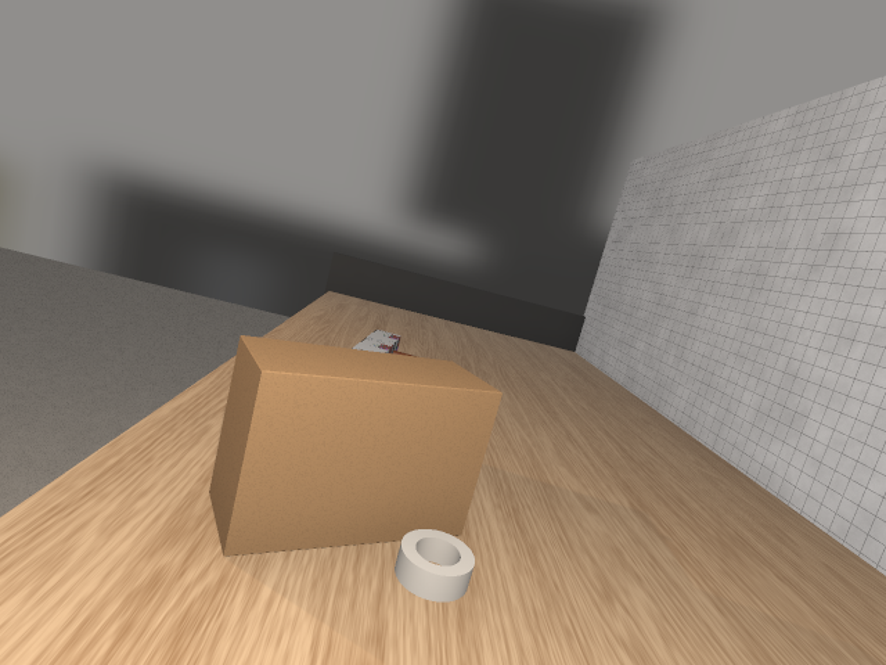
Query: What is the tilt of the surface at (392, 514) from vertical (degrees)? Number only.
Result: 0
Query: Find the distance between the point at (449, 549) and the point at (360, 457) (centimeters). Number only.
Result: 9.4
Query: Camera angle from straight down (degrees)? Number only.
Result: 81
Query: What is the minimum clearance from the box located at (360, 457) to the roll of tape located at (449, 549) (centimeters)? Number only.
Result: 1.4
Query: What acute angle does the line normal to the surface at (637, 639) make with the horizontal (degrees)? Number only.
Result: 90
